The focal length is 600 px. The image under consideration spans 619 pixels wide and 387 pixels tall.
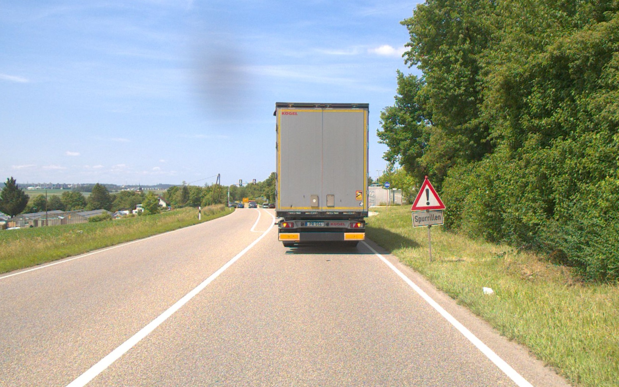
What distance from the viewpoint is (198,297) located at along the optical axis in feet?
30.0

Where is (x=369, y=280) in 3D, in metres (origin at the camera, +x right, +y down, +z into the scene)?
(1.10, 1.54, 11.05)

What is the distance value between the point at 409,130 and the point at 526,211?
29.9 metres

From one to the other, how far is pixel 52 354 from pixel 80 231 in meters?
20.3

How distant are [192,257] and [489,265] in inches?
296

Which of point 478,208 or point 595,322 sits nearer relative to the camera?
point 595,322

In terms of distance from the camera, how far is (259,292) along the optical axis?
967 cm

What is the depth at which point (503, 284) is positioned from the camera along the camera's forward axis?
9.80 metres

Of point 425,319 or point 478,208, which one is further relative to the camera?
point 478,208

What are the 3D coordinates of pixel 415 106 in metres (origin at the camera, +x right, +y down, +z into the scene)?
(7.92, -6.22, 44.72)

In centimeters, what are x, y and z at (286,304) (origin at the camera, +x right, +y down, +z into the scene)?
(-33, 152, 864)

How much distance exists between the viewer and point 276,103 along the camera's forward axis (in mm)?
15934

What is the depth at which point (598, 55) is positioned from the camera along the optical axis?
11409 mm

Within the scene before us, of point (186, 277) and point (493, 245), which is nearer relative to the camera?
point (186, 277)

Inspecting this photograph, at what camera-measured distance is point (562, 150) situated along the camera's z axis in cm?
1276

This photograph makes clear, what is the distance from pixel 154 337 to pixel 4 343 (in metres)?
1.58

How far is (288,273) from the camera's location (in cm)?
1225

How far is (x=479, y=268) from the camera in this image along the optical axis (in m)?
12.3

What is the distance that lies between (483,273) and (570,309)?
3.57 m

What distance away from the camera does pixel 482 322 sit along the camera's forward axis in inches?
288

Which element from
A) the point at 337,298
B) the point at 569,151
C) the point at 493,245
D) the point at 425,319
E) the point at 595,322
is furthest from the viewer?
the point at 493,245

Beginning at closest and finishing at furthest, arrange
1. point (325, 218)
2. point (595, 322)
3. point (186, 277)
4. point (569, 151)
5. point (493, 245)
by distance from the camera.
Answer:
point (595, 322), point (186, 277), point (569, 151), point (493, 245), point (325, 218)

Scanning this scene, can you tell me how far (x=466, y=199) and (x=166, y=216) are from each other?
2496cm
